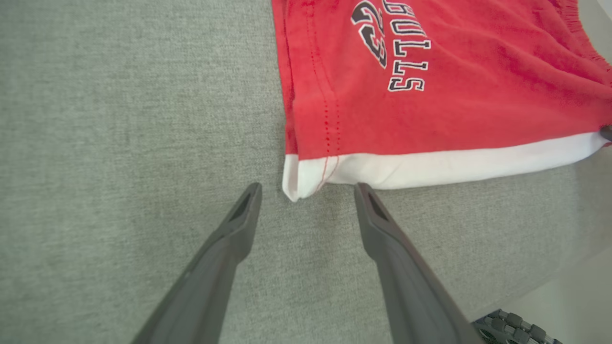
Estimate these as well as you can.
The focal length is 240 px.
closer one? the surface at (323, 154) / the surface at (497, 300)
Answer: Of the surface at (323, 154) and the surface at (497, 300), nearest the camera position is the surface at (323, 154).
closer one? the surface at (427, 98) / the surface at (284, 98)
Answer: Of the surface at (427, 98) and the surface at (284, 98), nearest the camera position is the surface at (284, 98).
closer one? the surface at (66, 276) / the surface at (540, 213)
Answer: Of the surface at (66, 276) and the surface at (540, 213), nearest the camera position is the surface at (66, 276).
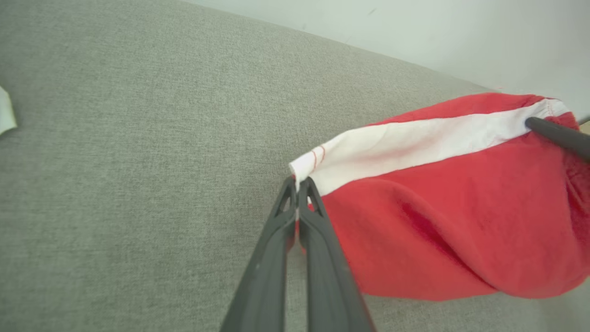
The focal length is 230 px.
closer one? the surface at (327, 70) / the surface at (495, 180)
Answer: Of the surface at (327, 70) and the surface at (495, 180), nearest the camera position is the surface at (495, 180).
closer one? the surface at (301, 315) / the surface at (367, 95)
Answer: Of the surface at (301, 315) and the surface at (367, 95), nearest the camera position is the surface at (301, 315).
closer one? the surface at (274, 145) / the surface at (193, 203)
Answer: Of the surface at (274, 145) and the surface at (193, 203), nearest the camera position is the surface at (193, 203).
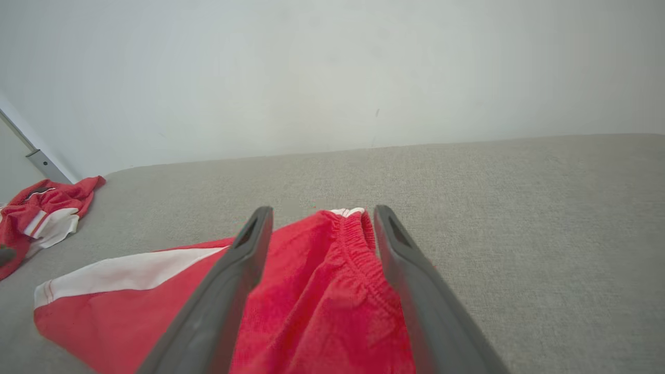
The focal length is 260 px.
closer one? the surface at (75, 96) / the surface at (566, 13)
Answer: Of the surface at (75, 96) and the surface at (566, 13), nearest the camera position is the surface at (566, 13).
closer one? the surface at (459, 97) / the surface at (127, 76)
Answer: Of the surface at (459, 97) and the surface at (127, 76), nearest the camera position is the surface at (459, 97).
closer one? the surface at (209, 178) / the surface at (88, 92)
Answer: Of the surface at (209, 178) and the surface at (88, 92), nearest the camera position is the surface at (209, 178).
